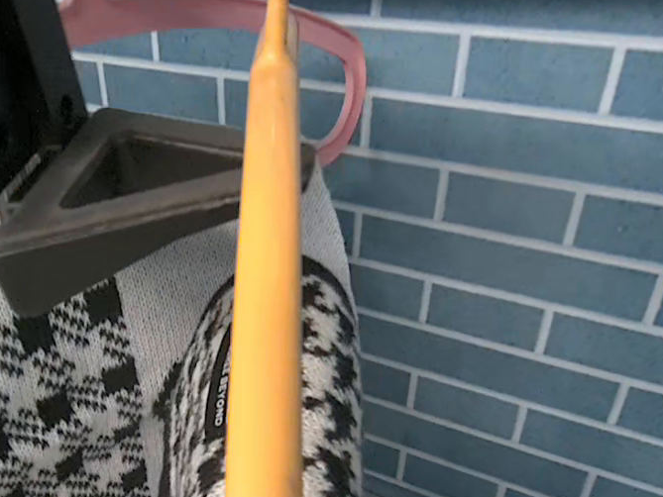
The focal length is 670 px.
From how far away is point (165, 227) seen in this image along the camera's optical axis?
0.154m

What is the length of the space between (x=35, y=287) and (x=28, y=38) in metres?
0.055

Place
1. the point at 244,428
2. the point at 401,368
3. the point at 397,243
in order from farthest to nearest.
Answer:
the point at 401,368 > the point at 397,243 > the point at 244,428

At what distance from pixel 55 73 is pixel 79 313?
0.154 metres

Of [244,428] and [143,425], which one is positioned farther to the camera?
[143,425]

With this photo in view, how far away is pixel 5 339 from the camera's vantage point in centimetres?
27.6

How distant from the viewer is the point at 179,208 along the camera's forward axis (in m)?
0.153

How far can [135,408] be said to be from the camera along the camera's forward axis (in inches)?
13.07

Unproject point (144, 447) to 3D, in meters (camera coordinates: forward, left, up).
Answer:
(0.338, 0.101, -0.099)

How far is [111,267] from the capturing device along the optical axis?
157 millimetres

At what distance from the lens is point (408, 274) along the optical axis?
54.2 centimetres

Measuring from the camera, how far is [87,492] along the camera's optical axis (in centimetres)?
31.2

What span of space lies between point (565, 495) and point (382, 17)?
1.222 ft

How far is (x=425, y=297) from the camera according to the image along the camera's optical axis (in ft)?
1.783

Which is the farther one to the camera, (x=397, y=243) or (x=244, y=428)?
(x=397, y=243)

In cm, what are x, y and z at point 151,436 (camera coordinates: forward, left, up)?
(34.0, 9.7, -9.4)

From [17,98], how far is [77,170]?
0.93 inches
